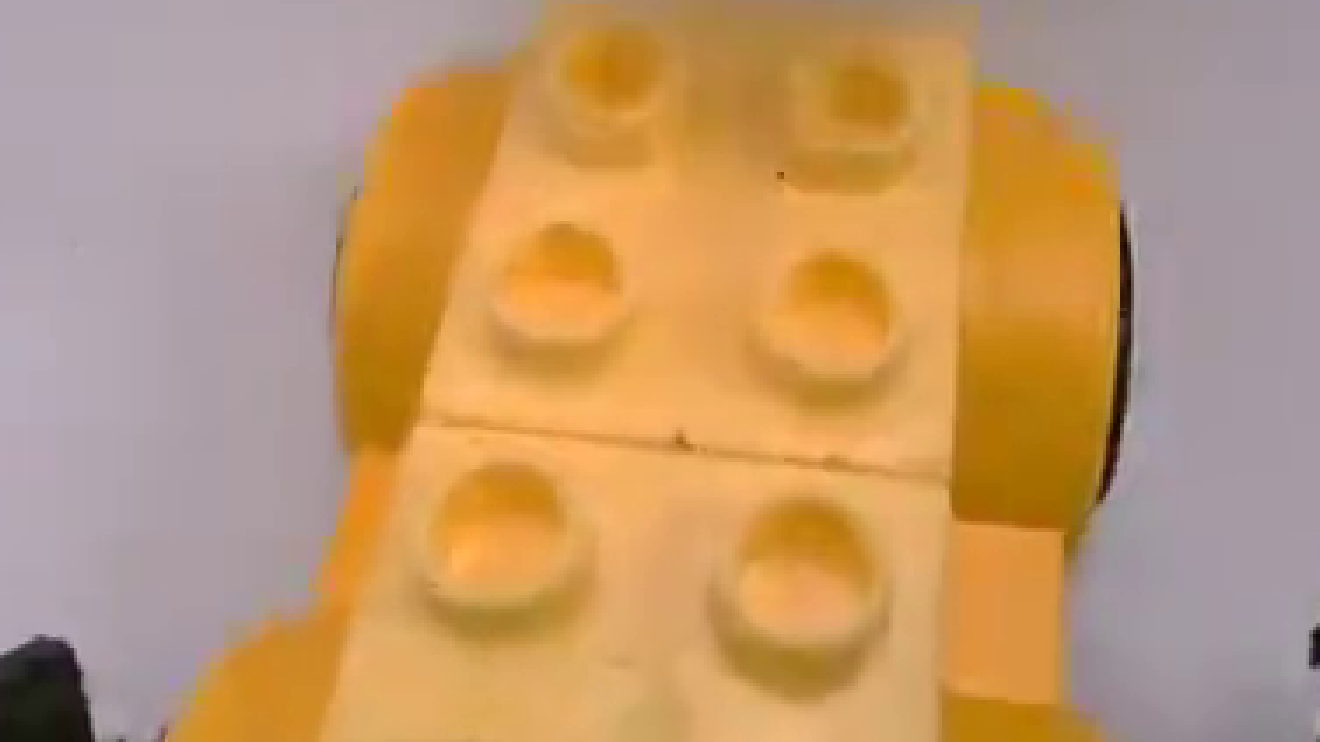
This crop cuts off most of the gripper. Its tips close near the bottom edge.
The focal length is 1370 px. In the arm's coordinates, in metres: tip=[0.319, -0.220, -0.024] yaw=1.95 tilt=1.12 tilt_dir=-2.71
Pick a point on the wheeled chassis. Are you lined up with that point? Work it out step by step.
Wheeled chassis: pixel (695, 449)
Where the gripper would land, going straight down: (709, 708)
Gap right in the picture ≈ 0.002 m
Gap up in the picture ≈ 0.007 m
Picture right, in the arm's axes = (cos(yaw), sin(yaw)) = (cos(1.95), sin(1.95)) = (-0.370, 0.929)
Picture up, in the arm's axes = (-sin(yaw), cos(yaw)) = (-0.929, -0.370)
Move = gap right × picture right + gap up × picture up = 0.002 × (-0.370, 0.929) + 0.007 × (-0.929, -0.370) = (-0.007, -0.001) m
New position = tip + move = (0.319, -0.220) + (-0.007, -0.001) = (0.312, -0.221) m
Length of the move = √((-0.007)² + (-0.001)²) = 0.007 m
Lined up (within 0.02 m)? 0.007 < 0.02, so yes
